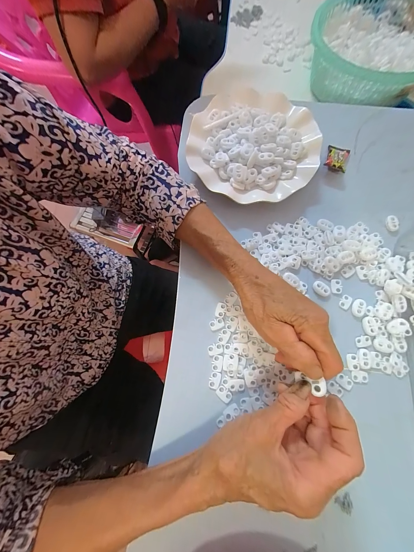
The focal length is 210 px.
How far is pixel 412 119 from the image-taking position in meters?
0.32

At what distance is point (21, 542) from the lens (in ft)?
0.59

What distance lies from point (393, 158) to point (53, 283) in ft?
1.63

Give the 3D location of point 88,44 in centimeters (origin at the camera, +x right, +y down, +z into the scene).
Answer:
(-24.1, -47.2, 42.9)

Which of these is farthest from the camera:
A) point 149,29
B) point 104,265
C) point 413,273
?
point 149,29

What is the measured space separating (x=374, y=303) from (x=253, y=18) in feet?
2.48

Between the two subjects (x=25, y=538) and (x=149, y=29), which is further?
(x=149, y=29)

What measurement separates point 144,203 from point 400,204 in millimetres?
358

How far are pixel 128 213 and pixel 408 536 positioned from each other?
1.544ft

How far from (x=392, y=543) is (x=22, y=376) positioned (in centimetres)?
41.5

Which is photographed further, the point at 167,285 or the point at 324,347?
the point at 167,285

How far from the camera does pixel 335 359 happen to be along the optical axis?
17.8 cm

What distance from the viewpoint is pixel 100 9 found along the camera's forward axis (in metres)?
0.41

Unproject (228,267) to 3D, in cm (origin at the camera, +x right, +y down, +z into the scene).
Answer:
(2.2, -0.9, 22.4)

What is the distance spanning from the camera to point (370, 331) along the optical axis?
0.26 meters

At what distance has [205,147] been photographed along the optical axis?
303mm

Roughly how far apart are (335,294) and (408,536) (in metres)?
0.24

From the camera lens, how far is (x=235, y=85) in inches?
20.47

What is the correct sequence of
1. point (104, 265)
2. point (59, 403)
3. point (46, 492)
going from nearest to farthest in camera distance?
point (46, 492)
point (59, 403)
point (104, 265)

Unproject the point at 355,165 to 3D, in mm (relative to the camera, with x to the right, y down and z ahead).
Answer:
(223, -166, 317)

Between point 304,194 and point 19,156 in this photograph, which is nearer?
point 19,156

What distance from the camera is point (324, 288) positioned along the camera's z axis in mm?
266

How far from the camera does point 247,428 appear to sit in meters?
0.17
